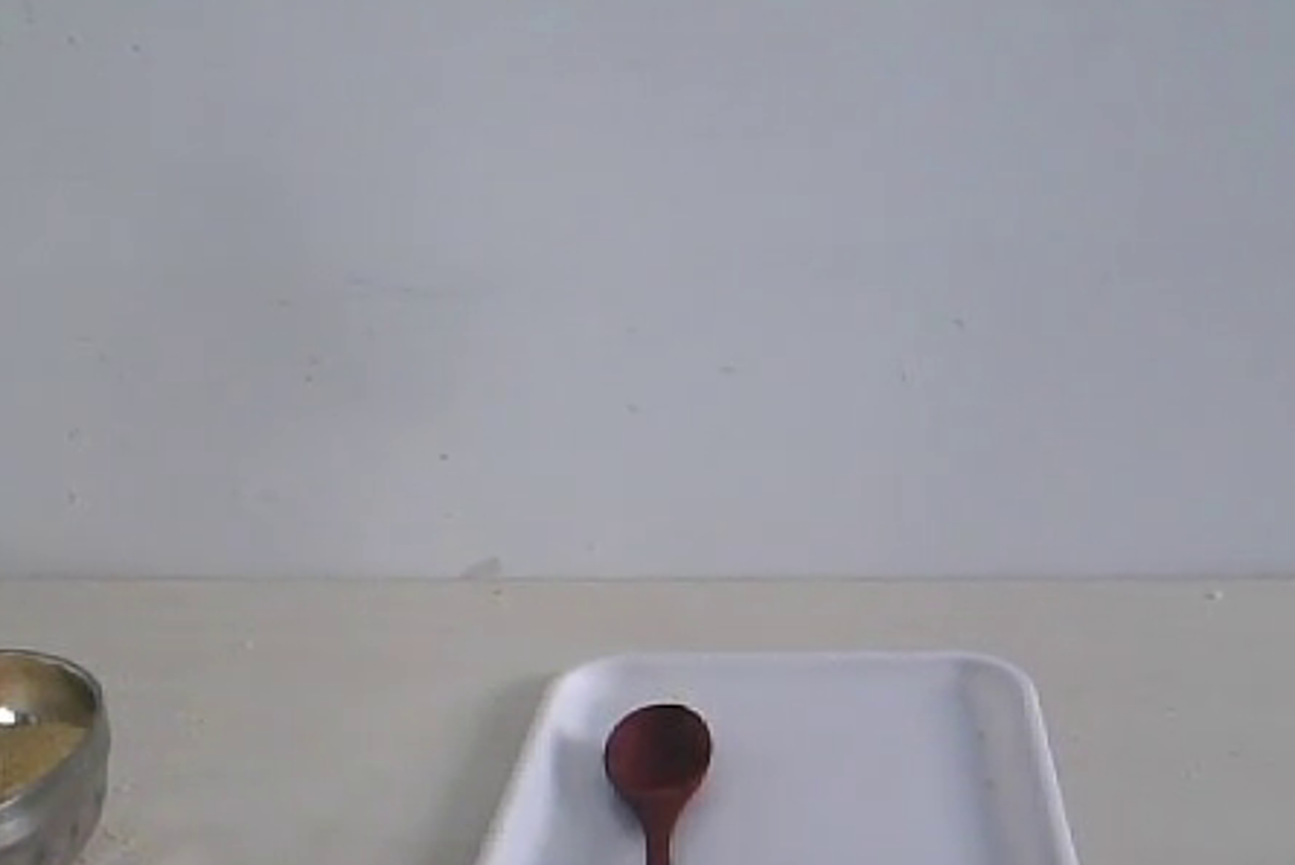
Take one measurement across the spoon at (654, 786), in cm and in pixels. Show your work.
True span ≈ 3.3 cm
Endpoints: (606, 769), (688, 798)
Span in the image = sqrt((688 - 606)^2 + (798 - 769)^2) = 87 px
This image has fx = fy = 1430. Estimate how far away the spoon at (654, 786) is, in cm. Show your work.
Distance = focal length * true span / span in the image = 1430 * 3.3 / 87 = 54.2 cm
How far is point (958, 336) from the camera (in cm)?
62.3
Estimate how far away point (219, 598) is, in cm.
73.8
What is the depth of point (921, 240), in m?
0.60
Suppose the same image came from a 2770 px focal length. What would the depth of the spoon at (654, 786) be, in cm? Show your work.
Distance = focal length * true span / span in the image = 2770 * 3.3 / 87 = 105.1 cm
